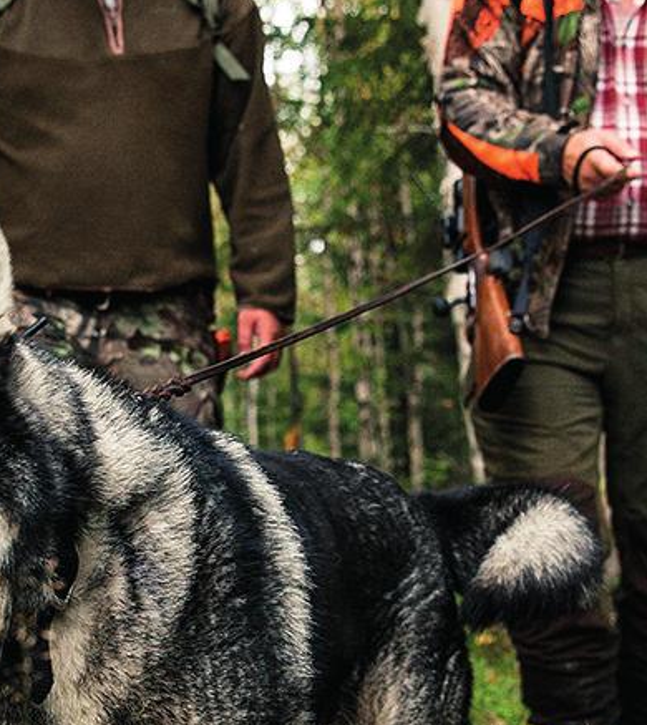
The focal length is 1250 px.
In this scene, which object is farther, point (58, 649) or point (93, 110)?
point (93, 110)

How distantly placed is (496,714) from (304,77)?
13785 mm

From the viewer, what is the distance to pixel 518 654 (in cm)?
428

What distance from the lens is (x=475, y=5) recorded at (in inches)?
162

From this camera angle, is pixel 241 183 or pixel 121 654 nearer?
pixel 121 654

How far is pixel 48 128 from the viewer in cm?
392

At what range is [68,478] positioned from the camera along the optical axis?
2289 mm

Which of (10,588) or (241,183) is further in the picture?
(241,183)

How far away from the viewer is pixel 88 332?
3972 millimetres

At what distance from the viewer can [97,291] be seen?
12.9 feet

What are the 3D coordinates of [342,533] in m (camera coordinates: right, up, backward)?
(0.04, -0.40, -2.88)

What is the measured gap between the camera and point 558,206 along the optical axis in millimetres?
3966

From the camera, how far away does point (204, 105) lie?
412 cm

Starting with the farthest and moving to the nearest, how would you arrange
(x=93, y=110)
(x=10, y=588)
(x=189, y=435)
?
1. (x=93, y=110)
2. (x=189, y=435)
3. (x=10, y=588)

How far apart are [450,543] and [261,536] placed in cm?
83

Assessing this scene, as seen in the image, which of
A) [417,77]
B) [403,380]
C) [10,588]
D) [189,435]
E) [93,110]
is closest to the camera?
[10,588]

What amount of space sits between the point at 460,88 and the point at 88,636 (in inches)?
94.7

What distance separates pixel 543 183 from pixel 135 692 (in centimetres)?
219

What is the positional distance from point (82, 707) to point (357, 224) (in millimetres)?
8632

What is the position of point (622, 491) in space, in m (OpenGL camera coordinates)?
(1.01, -0.44, -4.25)

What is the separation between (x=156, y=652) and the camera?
7.47 ft

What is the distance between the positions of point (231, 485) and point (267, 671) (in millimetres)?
393

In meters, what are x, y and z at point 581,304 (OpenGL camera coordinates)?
(0.82, 0.18, -4.07)
